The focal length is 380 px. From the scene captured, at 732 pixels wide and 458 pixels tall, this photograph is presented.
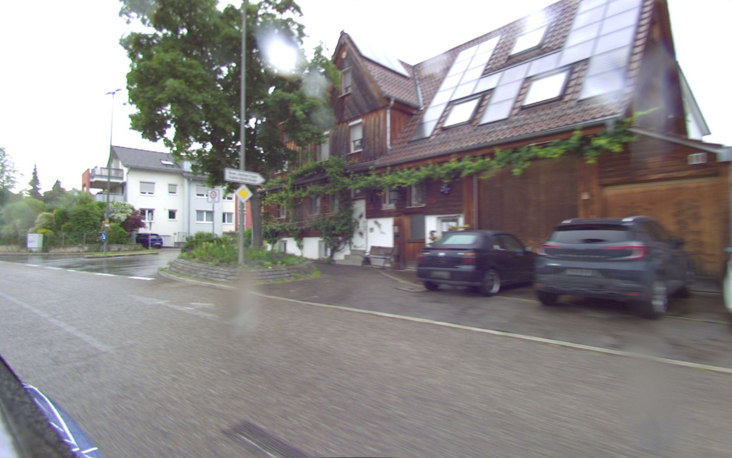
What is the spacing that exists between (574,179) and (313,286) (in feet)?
24.3

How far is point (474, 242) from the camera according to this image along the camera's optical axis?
768 centimetres

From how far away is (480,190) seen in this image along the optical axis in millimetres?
12013

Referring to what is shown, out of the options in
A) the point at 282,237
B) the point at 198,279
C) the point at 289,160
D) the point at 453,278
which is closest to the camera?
the point at 453,278

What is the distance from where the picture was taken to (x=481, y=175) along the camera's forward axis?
1208cm

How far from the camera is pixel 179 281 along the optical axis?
36.8 ft

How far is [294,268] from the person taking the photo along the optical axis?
11.2 m

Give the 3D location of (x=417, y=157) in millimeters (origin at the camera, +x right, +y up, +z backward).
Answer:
(1963, 2358, -13103)

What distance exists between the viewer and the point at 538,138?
10223 millimetres

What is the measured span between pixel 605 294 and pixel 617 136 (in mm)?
4968

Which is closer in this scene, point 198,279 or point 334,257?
point 198,279

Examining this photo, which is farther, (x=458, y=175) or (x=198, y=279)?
(x=458, y=175)

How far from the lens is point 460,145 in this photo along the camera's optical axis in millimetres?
12181

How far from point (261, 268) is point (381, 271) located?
4480 millimetres

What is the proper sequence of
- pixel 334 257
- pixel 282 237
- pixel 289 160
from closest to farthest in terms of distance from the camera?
pixel 289 160 < pixel 334 257 < pixel 282 237

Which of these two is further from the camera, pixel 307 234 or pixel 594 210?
pixel 307 234

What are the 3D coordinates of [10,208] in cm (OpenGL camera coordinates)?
(-3262, 171, -3543)

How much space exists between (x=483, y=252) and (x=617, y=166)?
15.0 ft

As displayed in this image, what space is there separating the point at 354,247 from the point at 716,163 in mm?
11648

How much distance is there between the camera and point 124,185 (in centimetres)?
4120

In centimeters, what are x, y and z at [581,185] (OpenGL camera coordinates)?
(575, 106, -987)

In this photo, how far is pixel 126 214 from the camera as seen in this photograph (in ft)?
112

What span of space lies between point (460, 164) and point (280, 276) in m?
6.25
